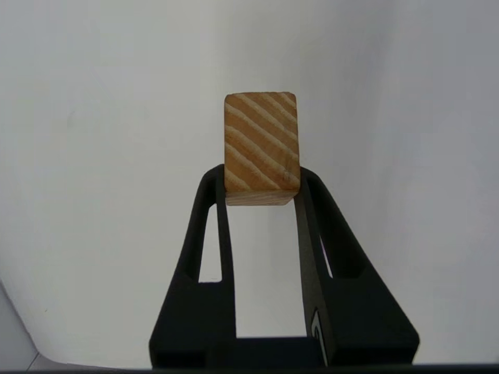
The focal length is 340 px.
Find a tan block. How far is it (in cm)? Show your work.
Location: (262, 164)
Edges: (225, 149), (298, 148)
Span in pixels = sqrt((298 - 225)^2 + (149 - 148)^2) = 73 px
Physical span ≈ 2.4 cm
Depth = focal length * physical span / span in pixels = 340 * 2.4 / 73 = 11.2 cm
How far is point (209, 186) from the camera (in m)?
0.113
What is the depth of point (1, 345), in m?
0.410
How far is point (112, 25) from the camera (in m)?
0.245
